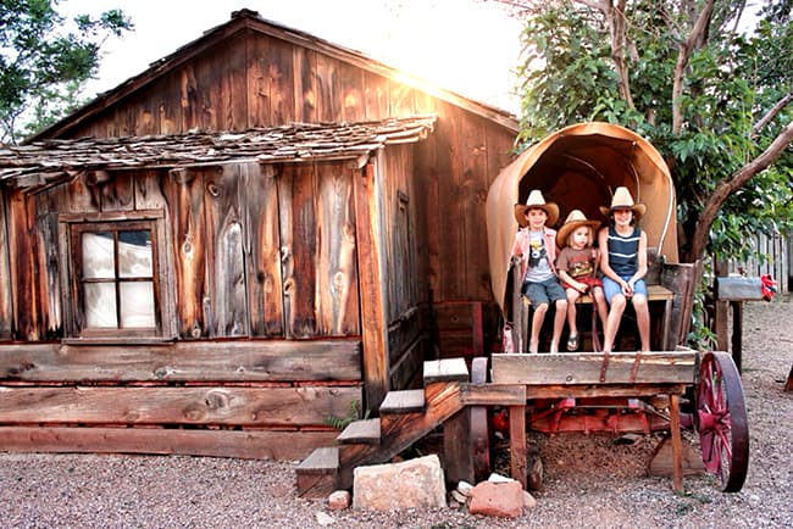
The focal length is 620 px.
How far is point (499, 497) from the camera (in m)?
4.41
